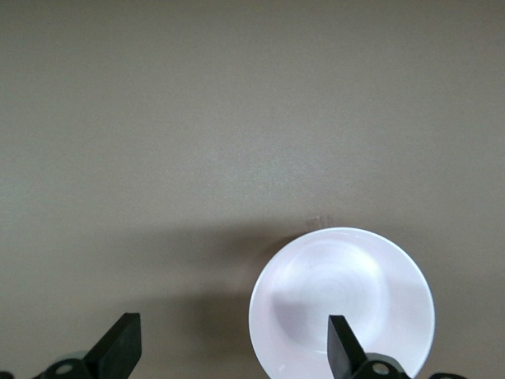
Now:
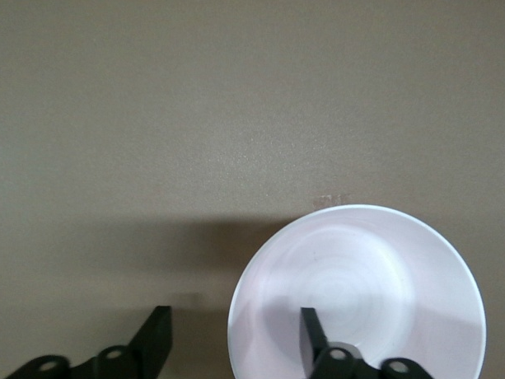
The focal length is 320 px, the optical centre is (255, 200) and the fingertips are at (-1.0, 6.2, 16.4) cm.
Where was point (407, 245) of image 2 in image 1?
[378, 252]
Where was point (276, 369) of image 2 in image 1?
[286, 351]
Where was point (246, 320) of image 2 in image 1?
[261, 315]
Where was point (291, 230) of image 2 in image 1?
[291, 246]
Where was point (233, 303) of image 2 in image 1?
[251, 303]
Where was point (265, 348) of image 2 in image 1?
[277, 335]
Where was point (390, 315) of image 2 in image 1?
[371, 305]
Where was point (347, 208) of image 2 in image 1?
[333, 229]
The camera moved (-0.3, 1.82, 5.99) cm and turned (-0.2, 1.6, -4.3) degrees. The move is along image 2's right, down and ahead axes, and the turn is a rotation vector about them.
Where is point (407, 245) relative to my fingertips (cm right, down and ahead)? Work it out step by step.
Same point in image 1: (378, 252)
Lens distortion: small
With the camera's turn undone = (378, 252) rotated by (0.2, -1.6, 4.3) degrees = (364, 259)
Shift in x = 364 - 407 = -43 px
Pixels from centre = 364 - 255 = 109 px
Depth = (focal length * move right - pixels from centre * move ahead) / shift = (320 * (-0.3) - 109 * 5.99) / (-43) = (-96 - 652.91) / (-43) = -748.91 / (-43) = 17.4 cm
Right of the camera = (x - centre x) * depth / focal length = (407 - 255) * 17.4 / 320 = 8.3 cm
Down from the camera = (y - centre y) * depth / focal length = (245 - 200) * 17.4 / 320 = 2.4 cm
From the fingertips = (right, down, depth) - fingertips = (8.3, 2.4, 17.4) - (-1.0, 6.2, 16.4) = (9.3, -3.8, 1.0) cm
Between the fingers? no
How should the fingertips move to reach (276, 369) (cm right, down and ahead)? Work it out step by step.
Same point in image 1: (286, 351)
Lens distortion: small
With the camera's turn undone = (286, 351) rotated by (0.2, -1.6, 4.3) degrees = (266, 351)
Shift in y = 351 - 369 = -18 px
Pixels from centre = 351 - 200 = 151 px
Depth = (focal length * move down - pixels from centre * move ahead) / shift = (320 * 1.82 - 151 * 5.99) / (-18) = (582.4 - 904.49) / (-18) = -322.09 / (-18) = 17.9 cm
Right of the camera = (x - centre x) * depth / focal length = (276 - 255) * 17.9 / 320 = 1.2 cm
Down from the camera = (y - centre y) * depth / focal length = (369 - 200) * 17.9 / 320 = 9.5 cm
From the fingertips = (right, down, depth) - fingertips = (1.2, 9.5, 17.9) - (-1.0, 6.2, 16.4) = (2.2, 3.3, 1.5) cm
Between the fingers? no
